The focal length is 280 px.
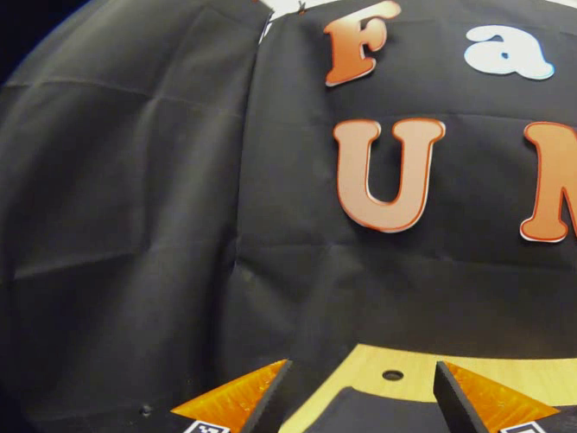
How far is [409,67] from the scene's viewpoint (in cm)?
52.0

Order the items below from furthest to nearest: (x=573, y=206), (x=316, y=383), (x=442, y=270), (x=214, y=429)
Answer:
(x=316, y=383) → (x=442, y=270) → (x=573, y=206) → (x=214, y=429)

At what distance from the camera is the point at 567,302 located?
13.77 inches

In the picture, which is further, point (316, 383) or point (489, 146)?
point (316, 383)

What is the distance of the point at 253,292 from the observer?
838 millimetres

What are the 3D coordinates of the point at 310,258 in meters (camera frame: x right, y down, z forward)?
(0.061, 0.136, 0.780)

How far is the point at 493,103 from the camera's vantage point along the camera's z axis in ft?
1.410

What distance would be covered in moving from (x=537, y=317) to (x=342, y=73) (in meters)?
0.858

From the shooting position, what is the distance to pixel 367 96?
59.9 centimetres

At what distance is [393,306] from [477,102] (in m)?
0.611

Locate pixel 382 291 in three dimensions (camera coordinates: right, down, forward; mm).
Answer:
(238, 221, 660)

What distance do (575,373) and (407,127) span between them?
860 mm

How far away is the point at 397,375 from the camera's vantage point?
0.565 meters

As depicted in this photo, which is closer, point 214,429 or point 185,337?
point 214,429

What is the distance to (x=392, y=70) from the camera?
21.46 inches

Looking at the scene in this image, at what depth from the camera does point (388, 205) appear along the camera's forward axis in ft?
1.975

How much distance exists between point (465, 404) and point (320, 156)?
0.693m

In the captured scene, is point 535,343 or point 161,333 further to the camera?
point 161,333

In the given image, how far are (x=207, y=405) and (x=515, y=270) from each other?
0.637m

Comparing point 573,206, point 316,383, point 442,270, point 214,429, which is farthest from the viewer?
point 316,383

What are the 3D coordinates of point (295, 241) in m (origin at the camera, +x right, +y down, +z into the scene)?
(0.020, 0.080, 0.783)

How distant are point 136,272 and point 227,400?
683 mm

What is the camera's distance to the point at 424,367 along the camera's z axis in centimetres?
57.4
